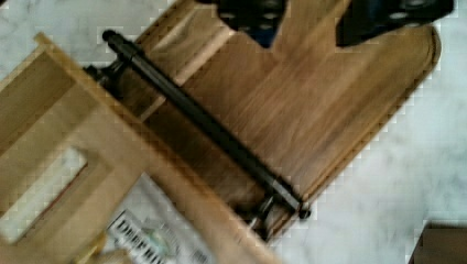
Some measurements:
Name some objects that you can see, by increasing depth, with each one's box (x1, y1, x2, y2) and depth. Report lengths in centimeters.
1. white rectangular block: [0, 147, 87, 244]; 36.7 cm
2. wooden board: [409, 223, 467, 264]; 37.5 cm
3. grey plastic packet: [102, 174, 215, 264]; 37.5 cm
4. black metal bar handle: [102, 31, 309, 219]; 37.8 cm
5. wooden drawer: [0, 34, 279, 263]; 42.6 cm
6. wooden drawer: [119, 0, 441, 208]; 44.0 cm

